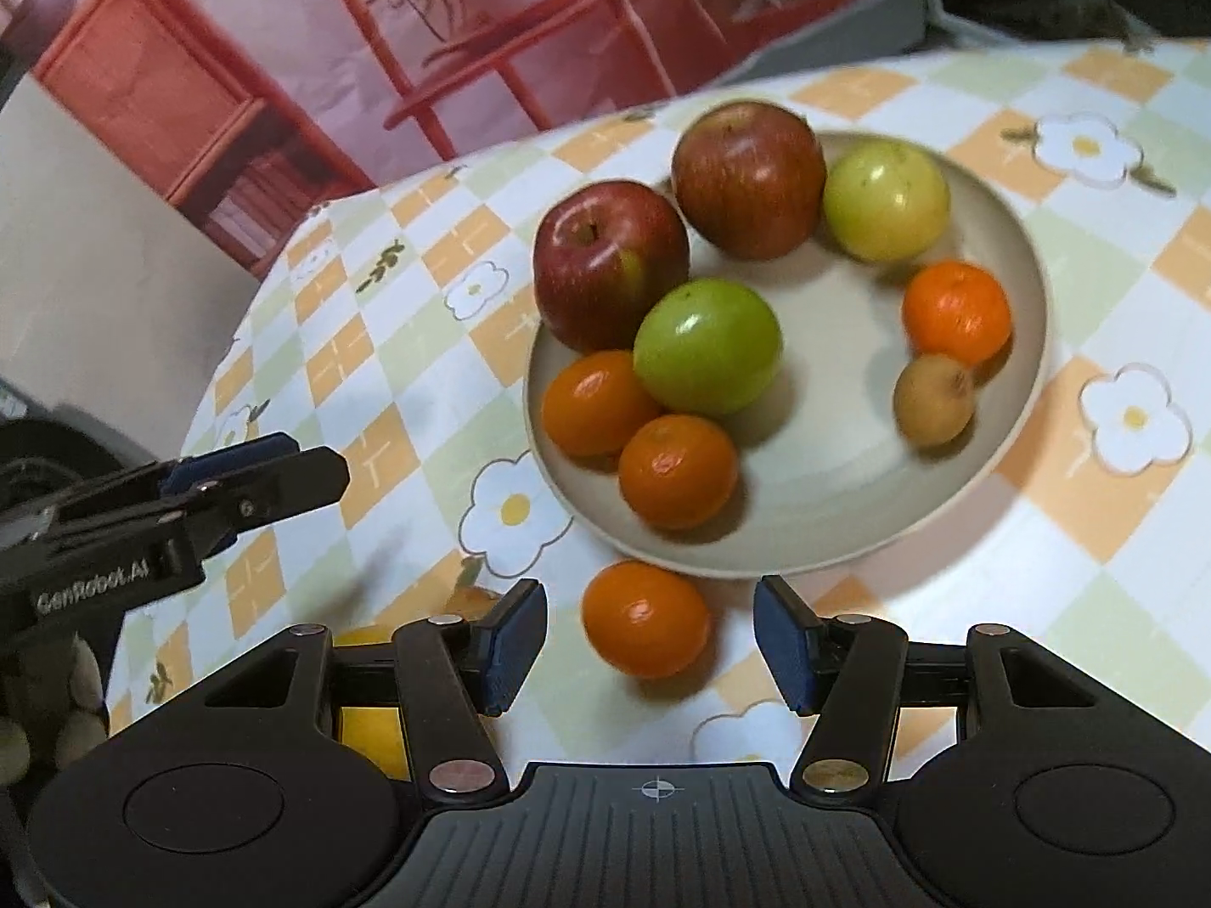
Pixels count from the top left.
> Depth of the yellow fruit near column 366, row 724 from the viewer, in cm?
16.1
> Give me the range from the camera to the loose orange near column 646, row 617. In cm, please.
17.5
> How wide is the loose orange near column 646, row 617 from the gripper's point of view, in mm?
41
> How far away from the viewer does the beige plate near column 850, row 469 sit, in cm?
19.8
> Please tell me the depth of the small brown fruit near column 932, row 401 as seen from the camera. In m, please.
0.173
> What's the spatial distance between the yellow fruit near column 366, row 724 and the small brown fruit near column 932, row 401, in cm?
19.2
